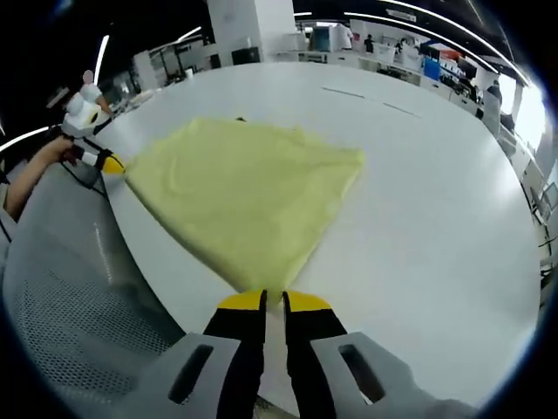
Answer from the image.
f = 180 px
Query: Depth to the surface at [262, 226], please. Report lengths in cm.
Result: 17.0 centimetres.
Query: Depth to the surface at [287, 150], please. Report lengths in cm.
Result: 24.2 centimetres.
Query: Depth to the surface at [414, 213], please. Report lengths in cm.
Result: 15.8 centimetres.
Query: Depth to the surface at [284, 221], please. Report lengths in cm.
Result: 17.1 centimetres.
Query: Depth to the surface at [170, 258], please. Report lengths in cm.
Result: 16.2 centimetres.
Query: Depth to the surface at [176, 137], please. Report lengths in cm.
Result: 32.9 centimetres.
